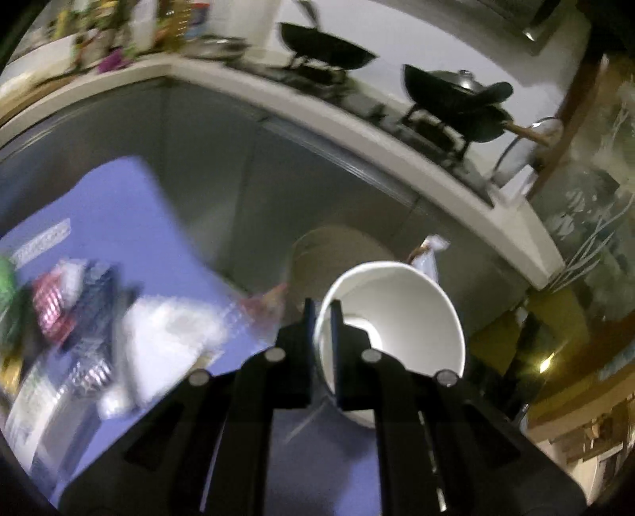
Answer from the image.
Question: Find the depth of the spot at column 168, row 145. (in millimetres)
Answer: Roughly 632 mm from the viewpoint.

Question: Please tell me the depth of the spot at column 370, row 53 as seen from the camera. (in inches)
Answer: About 19.0 in.

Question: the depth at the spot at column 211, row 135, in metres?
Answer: 0.547 m from the camera.

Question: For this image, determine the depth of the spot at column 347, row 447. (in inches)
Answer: The depth is 7.3 in.

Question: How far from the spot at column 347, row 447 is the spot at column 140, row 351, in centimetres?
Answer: Somewhere around 21.4 cm.

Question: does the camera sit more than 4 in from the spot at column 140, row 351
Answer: Yes

